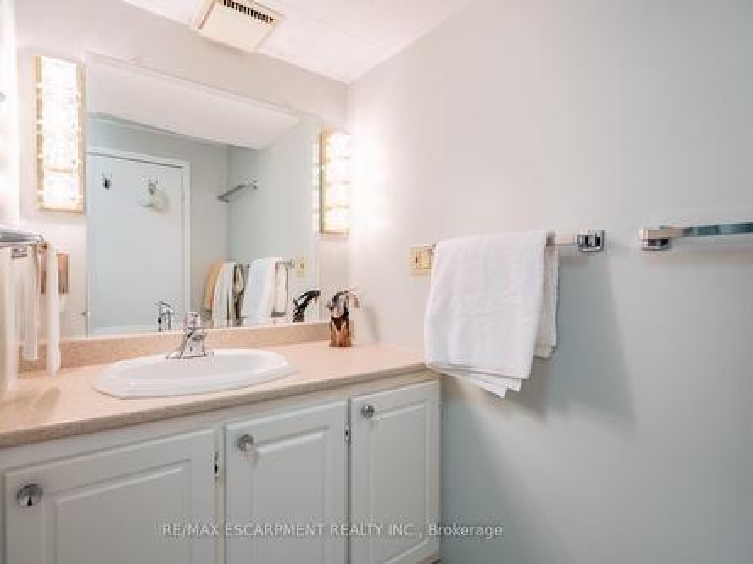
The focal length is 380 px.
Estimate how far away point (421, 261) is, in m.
1.51
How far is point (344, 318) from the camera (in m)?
1.67
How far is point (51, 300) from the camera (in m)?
0.95
